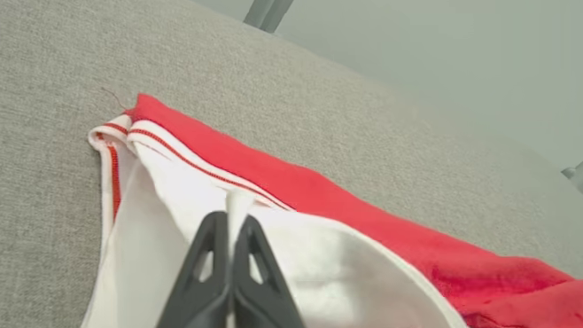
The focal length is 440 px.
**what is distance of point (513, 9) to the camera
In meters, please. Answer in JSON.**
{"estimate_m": 0.852}

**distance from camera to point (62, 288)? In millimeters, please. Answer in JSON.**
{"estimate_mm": 136}

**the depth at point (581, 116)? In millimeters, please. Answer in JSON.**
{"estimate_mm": 1101}

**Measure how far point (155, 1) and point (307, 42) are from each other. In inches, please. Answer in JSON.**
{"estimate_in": 19.1}

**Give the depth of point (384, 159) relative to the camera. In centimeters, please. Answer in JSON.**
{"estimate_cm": 33.2}

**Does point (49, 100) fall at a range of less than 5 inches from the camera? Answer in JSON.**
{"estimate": false}

